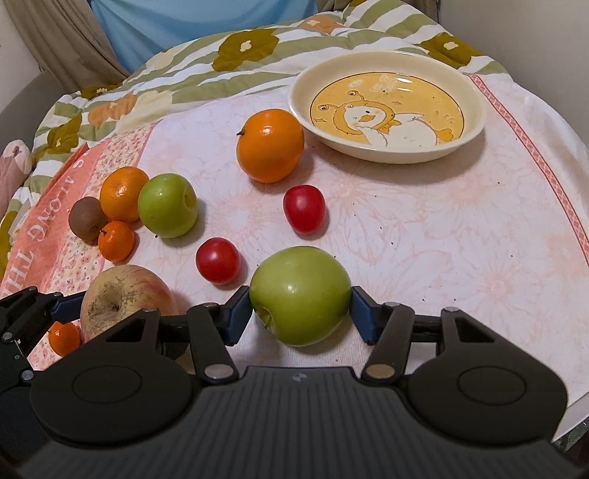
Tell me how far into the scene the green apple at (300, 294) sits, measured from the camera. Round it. 0.12 m
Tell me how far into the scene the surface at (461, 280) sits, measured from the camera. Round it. 0.16 m
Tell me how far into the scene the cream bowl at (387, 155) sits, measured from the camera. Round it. 0.19 m
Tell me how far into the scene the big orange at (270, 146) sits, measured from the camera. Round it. 0.20 m
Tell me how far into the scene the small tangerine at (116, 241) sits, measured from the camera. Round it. 0.21 m
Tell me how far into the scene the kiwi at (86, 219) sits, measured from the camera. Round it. 0.23 m
